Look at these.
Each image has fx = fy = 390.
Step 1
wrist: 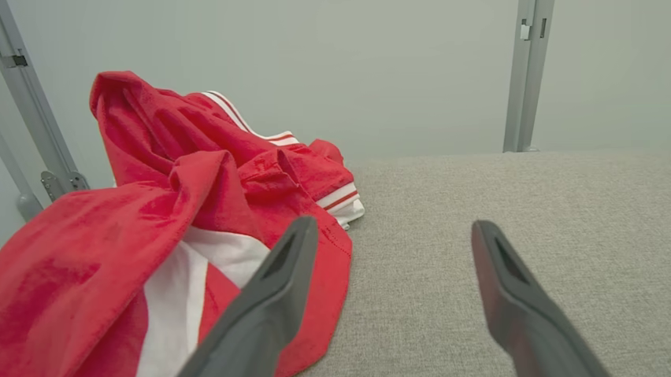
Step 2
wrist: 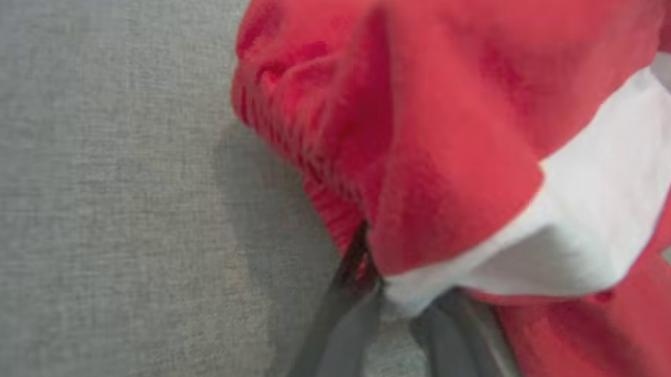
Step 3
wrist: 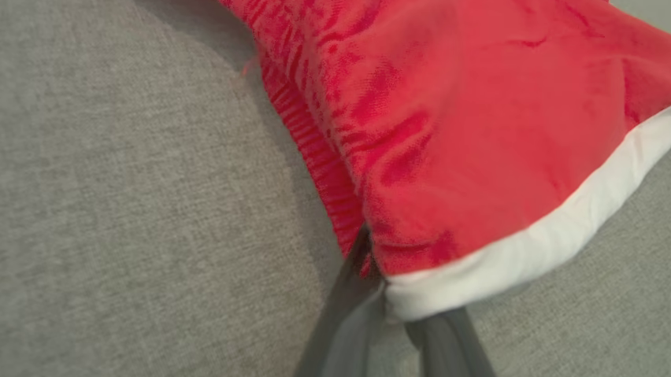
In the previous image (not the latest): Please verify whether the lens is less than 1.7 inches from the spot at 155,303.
no

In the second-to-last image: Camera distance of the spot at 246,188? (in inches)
about 4.9 inches

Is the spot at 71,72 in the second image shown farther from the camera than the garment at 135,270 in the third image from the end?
no

